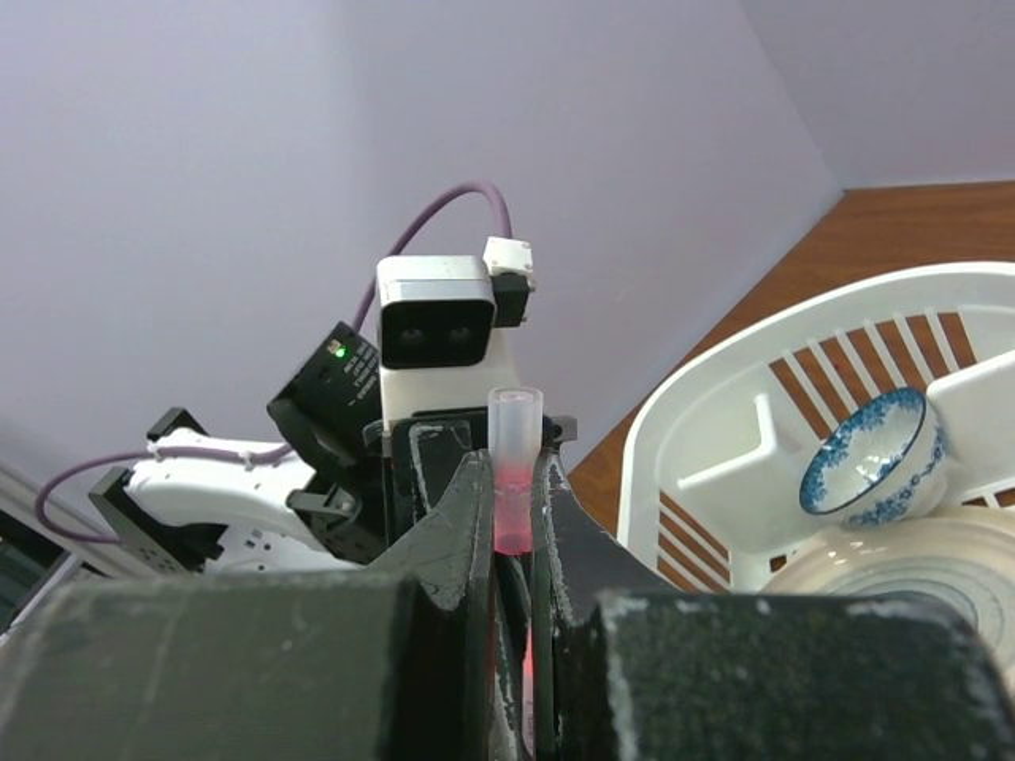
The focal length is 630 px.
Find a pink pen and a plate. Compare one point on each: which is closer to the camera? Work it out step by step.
Pink pen: at (513, 411), depth ≈ 13.7 cm
Plate: at (953, 555), depth ≈ 40.6 cm
Compare the depths: 13.7 < 40.6
Closer: pink pen
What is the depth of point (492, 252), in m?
0.250
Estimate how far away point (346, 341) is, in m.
0.311
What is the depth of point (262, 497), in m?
0.404
